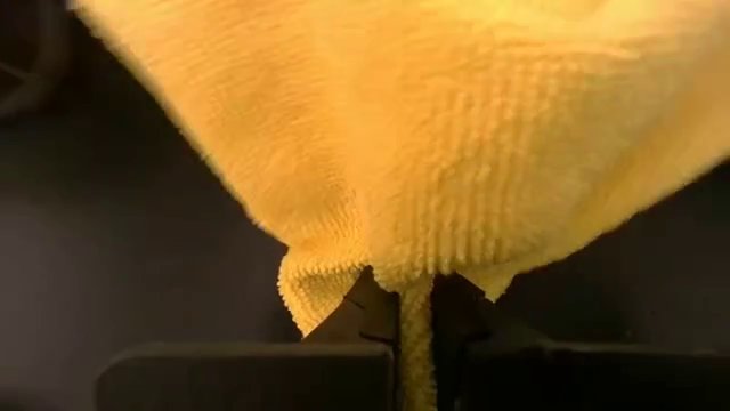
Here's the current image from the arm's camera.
### Is it the case that pixel (241, 177) lies farther from the camera than pixel (233, 209)?
No

### Quick one: depth of pixel (477, 82), in inches?
Its depth is about 3.2 inches.

### Which object lies further away from the lens, pixel (389, 99) or pixel (167, 216)?
Pixel (167, 216) lies farther out.

### How much is the distance from pixel (281, 27) to pixel (233, 209), in inches?
roughly 2.4 inches

### How long would a straight line from pixel (389, 99) to pixel (633, 275) be, in inches?
3.5 inches or so.

### Does pixel (281, 27) sit beyond the 2 inches mark from the camera?
Yes

### how far away is pixel (633, 275) from the camera in this shot
Use inches.
Maybe 4.2 inches.

### Give an estimate of the distance between pixel (167, 216) and pixel (477, 82). Use inches.
roughly 4.4 inches

